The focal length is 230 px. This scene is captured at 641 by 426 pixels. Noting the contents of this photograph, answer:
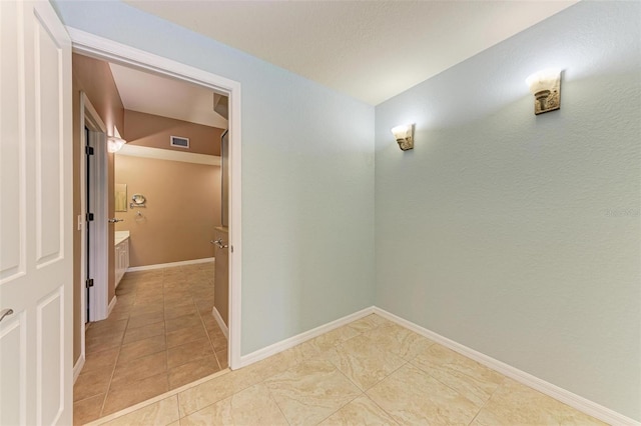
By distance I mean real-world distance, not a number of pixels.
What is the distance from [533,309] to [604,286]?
0.41 m

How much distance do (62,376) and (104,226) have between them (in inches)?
75.4

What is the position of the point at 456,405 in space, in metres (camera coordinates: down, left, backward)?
(1.26, -0.89, -1.49)

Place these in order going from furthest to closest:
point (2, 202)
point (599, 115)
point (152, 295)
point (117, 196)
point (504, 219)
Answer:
point (117, 196) → point (152, 295) → point (504, 219) → point (599, 115) → point (2, 202)

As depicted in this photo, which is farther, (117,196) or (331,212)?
(117,196)

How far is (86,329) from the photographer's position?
7.85 feet

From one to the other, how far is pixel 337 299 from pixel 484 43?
2.63 metres

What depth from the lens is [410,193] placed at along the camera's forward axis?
94.9 inches

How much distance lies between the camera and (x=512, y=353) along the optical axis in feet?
5.67

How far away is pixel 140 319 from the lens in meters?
2.62

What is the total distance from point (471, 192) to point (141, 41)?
267 centimetres

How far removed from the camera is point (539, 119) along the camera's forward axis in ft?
5.23

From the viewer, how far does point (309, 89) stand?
225cm

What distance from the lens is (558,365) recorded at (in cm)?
154

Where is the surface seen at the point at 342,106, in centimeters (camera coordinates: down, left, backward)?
(-117, -24, -250)

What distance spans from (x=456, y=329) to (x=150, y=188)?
562cm

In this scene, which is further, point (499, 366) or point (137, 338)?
point (137, 338)

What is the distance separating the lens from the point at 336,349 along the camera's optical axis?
209 centimetres

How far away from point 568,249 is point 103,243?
4219mm

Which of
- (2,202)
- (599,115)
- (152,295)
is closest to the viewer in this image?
(2,202)

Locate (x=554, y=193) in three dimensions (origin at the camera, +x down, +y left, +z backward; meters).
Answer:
(-0.13, -1.58, -1.54)

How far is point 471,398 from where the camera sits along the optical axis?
5.05 ft

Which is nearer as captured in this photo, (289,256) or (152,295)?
(289,256)
